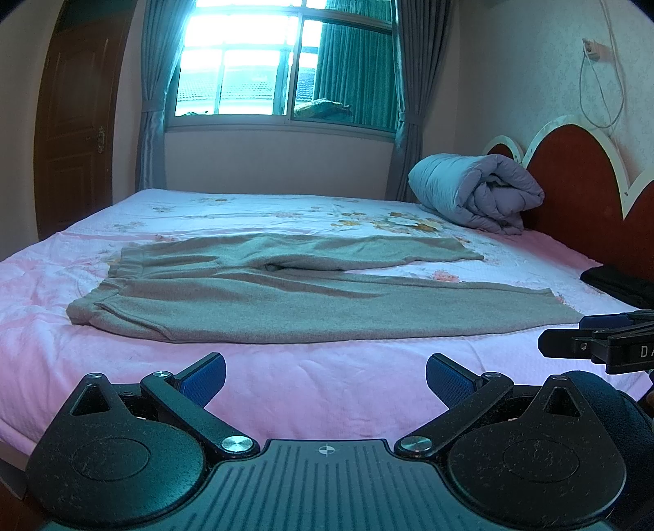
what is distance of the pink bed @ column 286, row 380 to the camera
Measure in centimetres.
Approx. 28.6 cm.

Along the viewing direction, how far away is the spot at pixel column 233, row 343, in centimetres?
Approx. 31.5 cm.

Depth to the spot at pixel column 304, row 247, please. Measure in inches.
Approx. 25.4 in.

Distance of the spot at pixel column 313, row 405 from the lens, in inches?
Approx. 10.5 in.

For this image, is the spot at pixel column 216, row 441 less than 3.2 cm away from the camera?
Nope.

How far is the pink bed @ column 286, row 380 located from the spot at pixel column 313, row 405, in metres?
Approx. 0.037 m.

